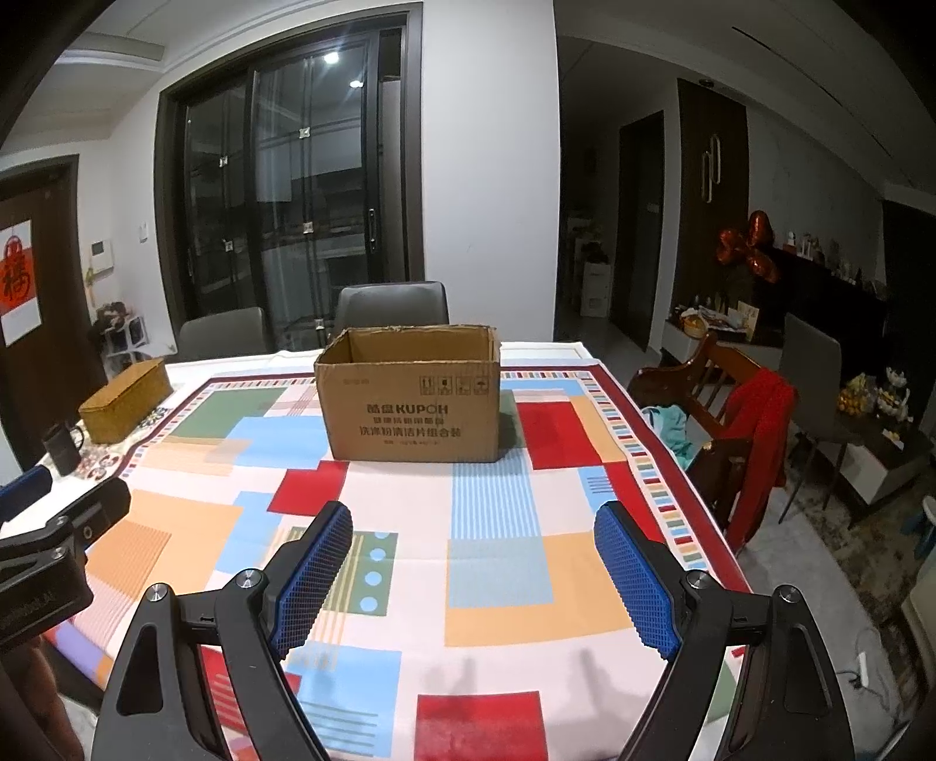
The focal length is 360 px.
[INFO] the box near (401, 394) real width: 22.4 cm.
